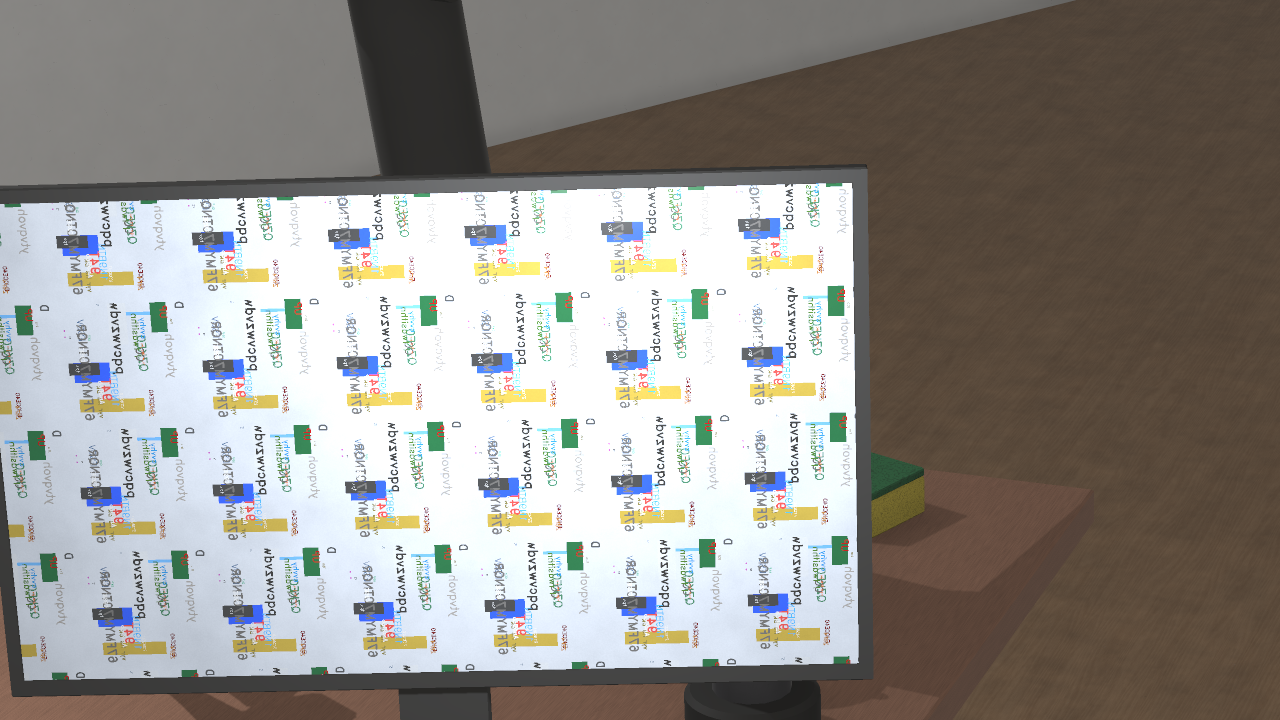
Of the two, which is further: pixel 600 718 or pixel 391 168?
pixel 391 168

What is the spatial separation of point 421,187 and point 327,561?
247 mm

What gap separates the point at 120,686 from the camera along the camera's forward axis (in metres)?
2.226

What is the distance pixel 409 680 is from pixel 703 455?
9.26 inches

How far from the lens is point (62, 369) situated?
7.060ft

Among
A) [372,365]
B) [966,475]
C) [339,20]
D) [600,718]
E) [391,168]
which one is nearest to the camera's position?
[372,365]

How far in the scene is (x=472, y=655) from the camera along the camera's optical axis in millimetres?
2213

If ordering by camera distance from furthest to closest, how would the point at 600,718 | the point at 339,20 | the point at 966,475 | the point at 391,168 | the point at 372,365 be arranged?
the point at 339,20 > the point at 966,475 > the point at 391,168 > the point at 600,718 > the point at 372,365

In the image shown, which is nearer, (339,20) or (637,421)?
(637,421)

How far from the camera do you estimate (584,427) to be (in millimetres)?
2157

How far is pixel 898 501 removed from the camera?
9.126ft

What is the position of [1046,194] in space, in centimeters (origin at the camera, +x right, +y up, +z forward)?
(66.5, 27.1, 590.3)

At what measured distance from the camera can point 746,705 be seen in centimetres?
242.8

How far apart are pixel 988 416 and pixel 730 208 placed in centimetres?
293.0

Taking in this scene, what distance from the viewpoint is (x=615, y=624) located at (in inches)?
86.73

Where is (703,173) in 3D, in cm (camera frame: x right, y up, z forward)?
(3.7, 10.9, 210.0)

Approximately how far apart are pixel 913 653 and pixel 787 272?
0.537 meters

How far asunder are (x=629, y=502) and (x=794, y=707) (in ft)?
1.019

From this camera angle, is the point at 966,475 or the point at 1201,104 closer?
the point at 966,475

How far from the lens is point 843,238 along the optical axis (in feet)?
6.927

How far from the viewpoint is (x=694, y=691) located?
2.451 meters

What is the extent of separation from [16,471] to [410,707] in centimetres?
28.4

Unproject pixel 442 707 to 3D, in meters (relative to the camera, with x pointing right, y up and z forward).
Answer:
(-0.122, -0.215, 2.237)
